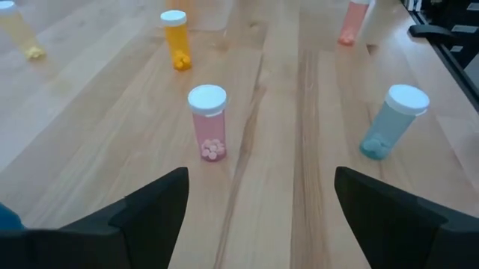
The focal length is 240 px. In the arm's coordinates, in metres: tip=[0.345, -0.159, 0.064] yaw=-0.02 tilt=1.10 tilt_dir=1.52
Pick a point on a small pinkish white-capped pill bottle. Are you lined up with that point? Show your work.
Small pinkish white-capped pill bottle: pixel (206, 96)
Going straight down, the gripper lands at: (251, 238)
Error right in the picture ≈ -0.033 m
Error up in the picture ≈ 0.073 m
Picture right, in the arm's axes = (cos(yaw), sin(yaw)) = (cos(-0.02), sin(-0.02)) = (1.000, -0.020)
Picture up, in the arm's axes = (-sin(yaw), cos(yaw)) = (0.020, 1.000)
Move = error right × picture right + error up × picture up = -0.033 × (1.000, -0.020) + 0.073 × (0.020, 1.000) = (-0.032, 0.074) m
Target = tip + move = (0.345, -0.159) + (-0.032, 0.074) = (0.313, -0.085) m
Length of the move = √((-0.032)² + 0.074²) = 0.081 m
Lined up (within 0.02 m)? 0.081 ≥ 0.02, so no
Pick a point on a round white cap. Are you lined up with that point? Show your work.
Round white cap: pixel (406, 99)
Going straight down, the gripper lands at: (251, 238)
Error right in the picture ≈ 0.104 m
Error up in the picture ≈ 0.072 m
Picture right, in the arm's axes = (cos(yaw), sin(yaw)) = (cos(-0.02), sin(-0.02)) = (1.000, -0.020)
Picture up, in the arm's axes = (-sin(yaw), cos(yaw)) = (0.020, 1.000)
Move = error right × picture right + error up × picture up = 0.104 × (1.000, -0.020) + 0.072 × (0.020, 1.000) = (0.105, 0.070) m
Target = tip + move = (0.345, -0.159) + (0.105, 0.070) = (0.450, -0.089) m
Length of the move = √(0.105² + 0.070²) = 0.126 m
Lined up (within 0.02 m)? 0.126 ≥ 0.02, so no
